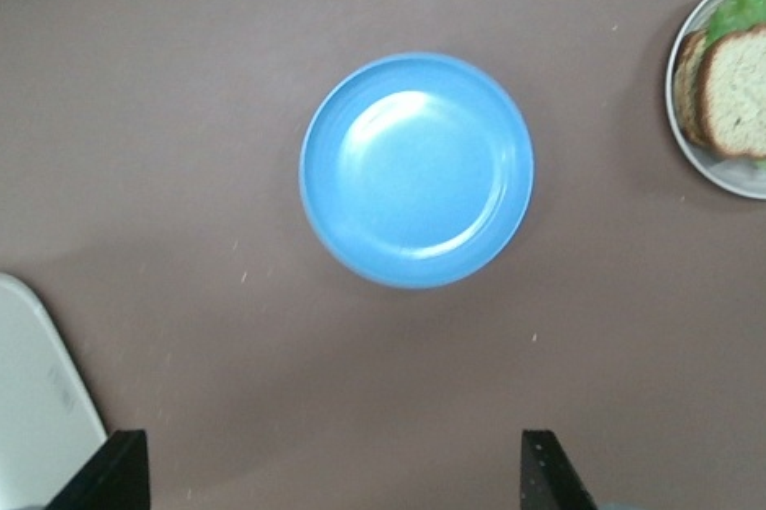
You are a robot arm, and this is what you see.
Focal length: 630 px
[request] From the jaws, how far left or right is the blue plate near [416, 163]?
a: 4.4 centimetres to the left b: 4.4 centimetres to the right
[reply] b
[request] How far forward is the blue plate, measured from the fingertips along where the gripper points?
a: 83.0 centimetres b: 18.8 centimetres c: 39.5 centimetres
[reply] c
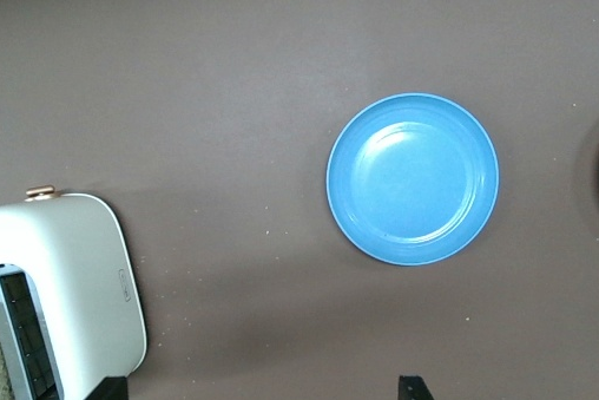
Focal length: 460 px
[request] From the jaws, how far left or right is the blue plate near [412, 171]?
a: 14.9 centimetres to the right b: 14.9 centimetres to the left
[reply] a
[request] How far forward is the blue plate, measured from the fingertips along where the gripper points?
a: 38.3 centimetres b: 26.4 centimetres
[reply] a
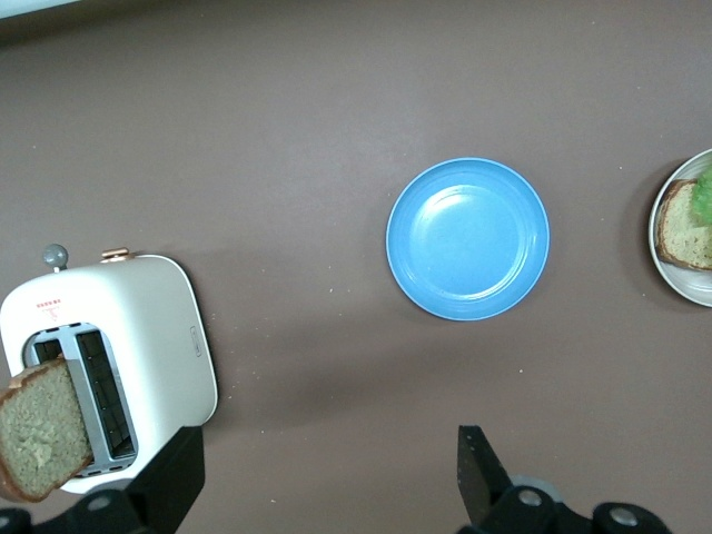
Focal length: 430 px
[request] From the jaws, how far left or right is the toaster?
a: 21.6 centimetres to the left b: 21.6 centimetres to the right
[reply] a
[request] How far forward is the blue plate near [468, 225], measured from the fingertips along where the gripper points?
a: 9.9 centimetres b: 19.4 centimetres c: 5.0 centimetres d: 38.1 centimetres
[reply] d
